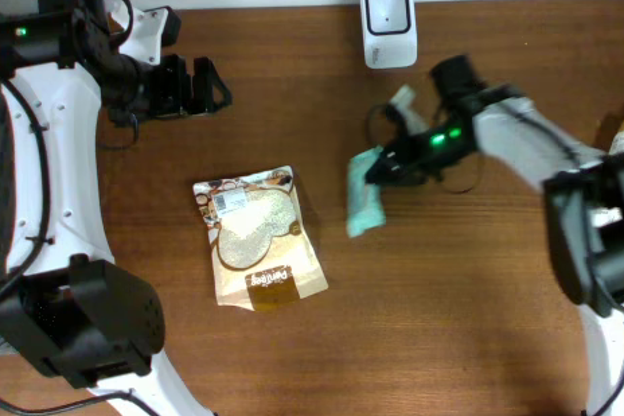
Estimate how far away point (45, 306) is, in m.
0.51
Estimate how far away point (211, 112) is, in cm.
69.7
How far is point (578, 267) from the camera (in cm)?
54.8
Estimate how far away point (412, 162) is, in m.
0.81
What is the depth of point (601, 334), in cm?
59.5
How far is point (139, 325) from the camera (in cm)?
48.8
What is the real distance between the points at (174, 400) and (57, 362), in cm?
13.9
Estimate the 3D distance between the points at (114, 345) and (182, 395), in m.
0.16
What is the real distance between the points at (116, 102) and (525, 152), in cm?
42.9
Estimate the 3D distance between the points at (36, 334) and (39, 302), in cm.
4.6
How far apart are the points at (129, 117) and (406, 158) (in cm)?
34.3
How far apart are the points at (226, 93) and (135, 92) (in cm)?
12.9
